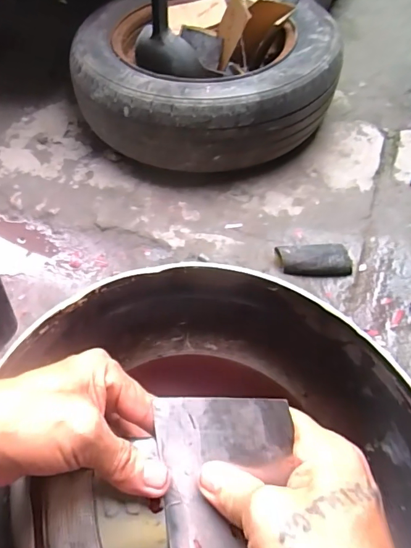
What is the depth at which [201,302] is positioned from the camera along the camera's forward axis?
386 millimetres

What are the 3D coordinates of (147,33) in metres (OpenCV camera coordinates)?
(-0.123, -0.519, 0.830)

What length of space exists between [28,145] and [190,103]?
439 mm

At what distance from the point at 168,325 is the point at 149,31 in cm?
70.2

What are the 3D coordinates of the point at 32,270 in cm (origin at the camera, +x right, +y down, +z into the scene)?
(-33.1, -0.8, 76.7)

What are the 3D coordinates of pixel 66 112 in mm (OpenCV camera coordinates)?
(-347, -405, 967)

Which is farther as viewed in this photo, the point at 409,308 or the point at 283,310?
the point at 409,308

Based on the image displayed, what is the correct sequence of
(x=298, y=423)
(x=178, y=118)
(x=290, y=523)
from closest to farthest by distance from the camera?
(x=290, y=523) → (x=298, y=423) → (x=178, y=118)

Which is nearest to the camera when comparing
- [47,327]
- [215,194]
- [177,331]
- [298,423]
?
[298,423]

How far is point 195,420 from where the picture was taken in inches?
11.58

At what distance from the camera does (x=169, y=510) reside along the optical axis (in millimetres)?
278

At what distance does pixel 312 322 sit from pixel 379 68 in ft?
3.513

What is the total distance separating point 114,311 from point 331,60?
0.714 metres

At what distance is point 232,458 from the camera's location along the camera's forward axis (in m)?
0.283

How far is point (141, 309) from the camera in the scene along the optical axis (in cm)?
38.4

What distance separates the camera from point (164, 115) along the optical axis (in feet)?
2.411

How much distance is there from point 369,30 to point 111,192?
0.972m

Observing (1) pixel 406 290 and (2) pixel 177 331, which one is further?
(1) pixel 406 290

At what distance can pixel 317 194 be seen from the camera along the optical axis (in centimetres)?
85.4

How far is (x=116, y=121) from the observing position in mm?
789

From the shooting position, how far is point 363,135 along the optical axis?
0.952 m

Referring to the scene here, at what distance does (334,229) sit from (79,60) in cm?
60.4

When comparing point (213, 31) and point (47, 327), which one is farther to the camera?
point (213, 31)
